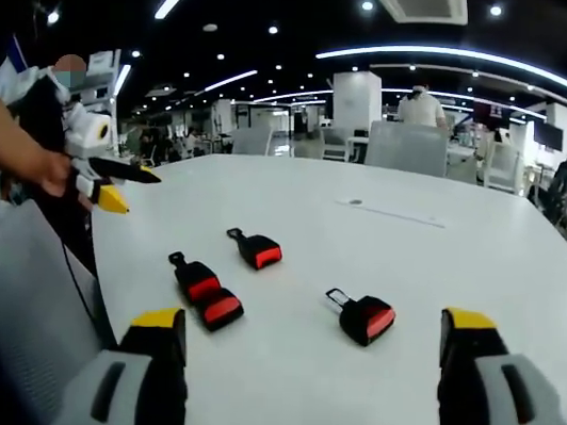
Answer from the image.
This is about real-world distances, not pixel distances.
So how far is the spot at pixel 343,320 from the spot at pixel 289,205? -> 0.408m.
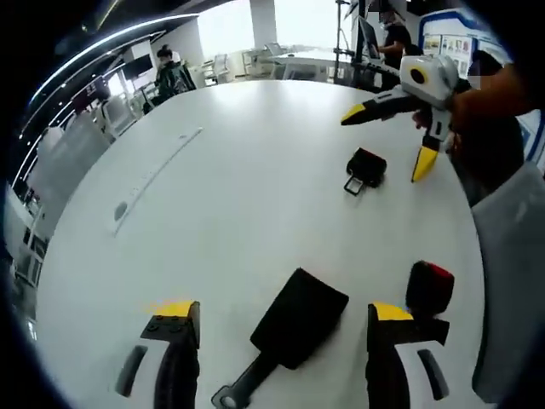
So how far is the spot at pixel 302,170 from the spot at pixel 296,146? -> 0.062m.
